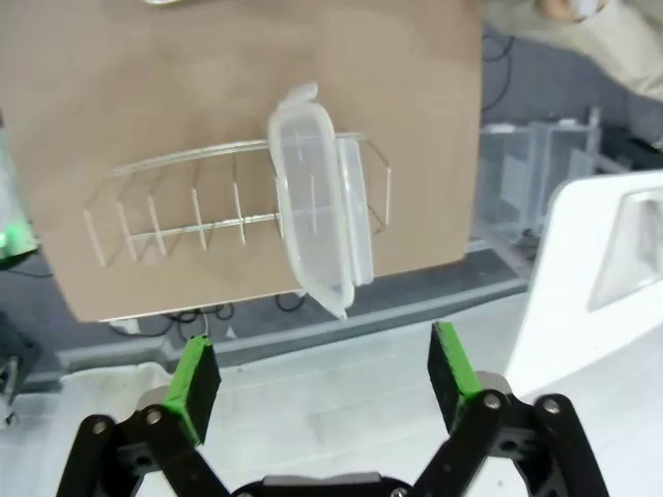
Query: Is the spot at pixel (106, 217) further away from the camera than the spot at pixel (29, 318)?
1) No 2) Yes
Result: 1) No
Query: Give the depth of the rack @ (167, 207) relative to the camera.
1) 41.9 centimetres 2) 91.2 centimetres
Result: 1) 41.9 centimetres
Query: As seen in the photo, which lies farther from the camera: the spot at pixel (329, 112) or the spot at pixel (582, 384)?
1) the spot at pixel (582, 384) 2) the spot at pixel (329, 112)
Result: 1) the spot at pixel (582, 384)
Query: Say which is nearer to the lens: the spot at pixel (546, 137) or the spot at pixel (516, 375).
1) the spot at pixel (516, 375) 2) the spot at pixel (546, 137)
Result: 1) the spot at pixel (516, 375)
Query: The spot at pixel (599, 117) is how far from the camera?
1) 143.2 centimetres 2) 299.9 centimetres
Result: 1) 143.2 centimetres
Query: What's the length of the vector from the spot at pixel (106, 217) to the rack @ (167, 207)?
1) 8.5 centimetres 2) 6.0 centimetres
Result: 1) 8.5 centimetres
Query: I want to know how far the spot at pixel (546, 137) is from the spot at pixel (29, 318).
1) 398.4 centimetres 2) 263.8 centimetres 3) 174.7 centimetres
Result: 2) 263.8 centimetres
